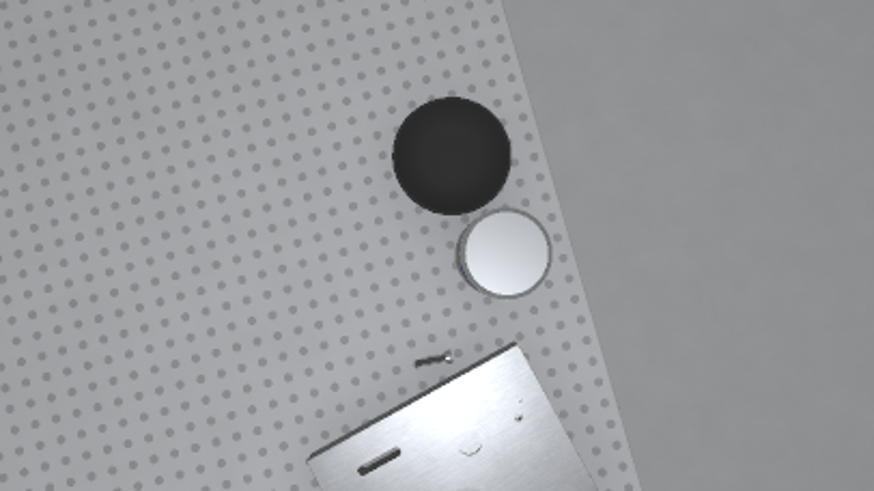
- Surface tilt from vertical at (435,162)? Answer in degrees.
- 90 degrees
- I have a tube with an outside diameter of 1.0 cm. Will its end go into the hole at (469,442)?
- Yes
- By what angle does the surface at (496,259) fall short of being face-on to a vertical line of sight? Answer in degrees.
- 0 degrees
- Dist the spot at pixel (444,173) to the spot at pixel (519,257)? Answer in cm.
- 14.4 cm
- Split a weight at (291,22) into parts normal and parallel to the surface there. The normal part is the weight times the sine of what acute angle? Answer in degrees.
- 90 degrees
